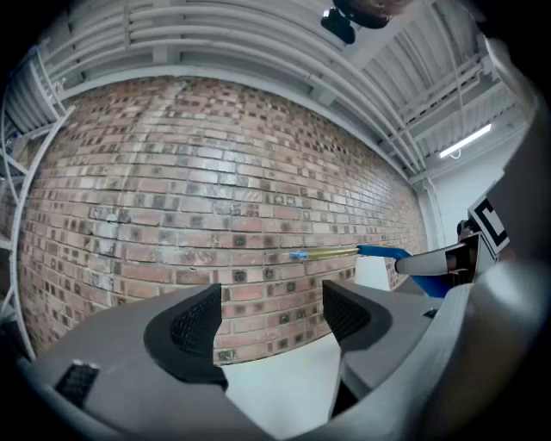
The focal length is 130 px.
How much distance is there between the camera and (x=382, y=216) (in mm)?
1021

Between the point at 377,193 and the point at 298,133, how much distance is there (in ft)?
3.19

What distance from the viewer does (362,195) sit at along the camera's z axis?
923 mm

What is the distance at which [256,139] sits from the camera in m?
0.61

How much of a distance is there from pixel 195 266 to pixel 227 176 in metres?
0.36

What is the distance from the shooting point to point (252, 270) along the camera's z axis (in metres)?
0.44

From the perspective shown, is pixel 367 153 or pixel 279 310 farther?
pixel 367 153

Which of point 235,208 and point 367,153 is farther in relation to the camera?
point 367,153

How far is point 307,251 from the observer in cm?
56.0

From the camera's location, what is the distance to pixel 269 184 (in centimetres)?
56.5

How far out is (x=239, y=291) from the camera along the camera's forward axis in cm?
40.5

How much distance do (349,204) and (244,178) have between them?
68.8 cm

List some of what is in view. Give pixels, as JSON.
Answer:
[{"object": "squeegee", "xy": [345, 252]}]

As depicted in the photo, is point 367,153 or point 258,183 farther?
point 367,153

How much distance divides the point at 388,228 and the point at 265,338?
135.8cm

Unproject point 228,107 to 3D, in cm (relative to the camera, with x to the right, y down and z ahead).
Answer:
(-28.1, -66.8, 60.2)

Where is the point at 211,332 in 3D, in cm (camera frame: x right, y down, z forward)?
(-4.2, 7.4, 6.4)

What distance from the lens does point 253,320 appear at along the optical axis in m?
0.40
